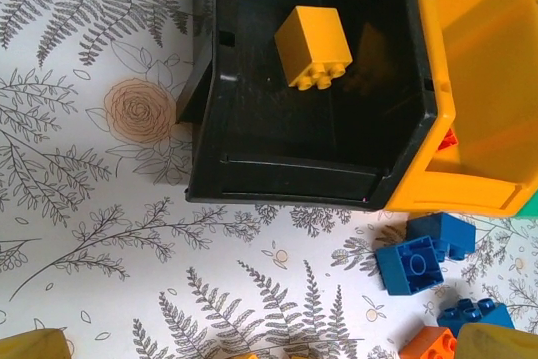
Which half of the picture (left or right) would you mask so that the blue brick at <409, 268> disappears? right
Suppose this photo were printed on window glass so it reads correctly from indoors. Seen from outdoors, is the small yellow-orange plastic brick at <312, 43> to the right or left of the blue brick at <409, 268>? right
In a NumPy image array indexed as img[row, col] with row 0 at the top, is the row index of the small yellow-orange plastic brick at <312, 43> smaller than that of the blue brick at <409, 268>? yes
